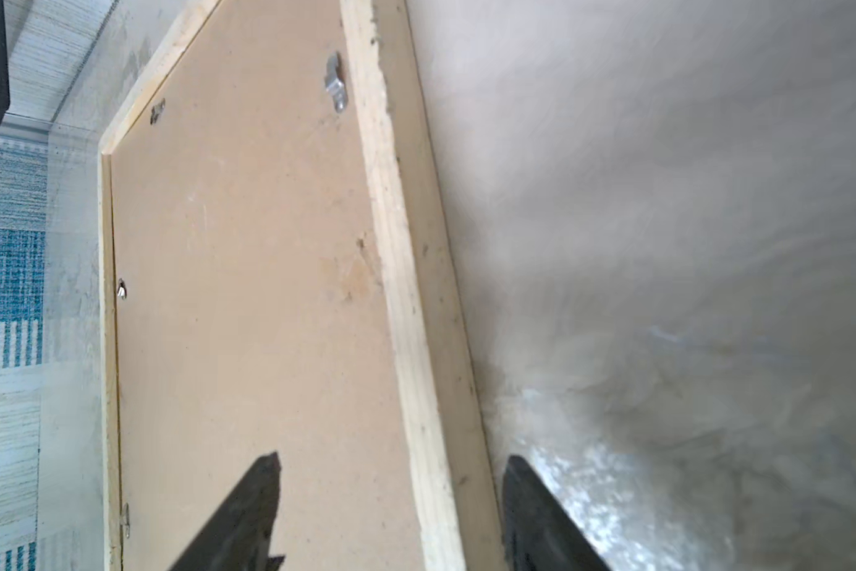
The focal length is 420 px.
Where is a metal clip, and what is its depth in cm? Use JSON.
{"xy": [336, 87], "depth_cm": 17.3}
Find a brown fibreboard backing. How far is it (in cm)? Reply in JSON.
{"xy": [254, 347], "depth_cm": 20.8}
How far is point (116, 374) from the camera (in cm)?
35.0
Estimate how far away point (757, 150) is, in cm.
8.8
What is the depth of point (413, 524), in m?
0.141
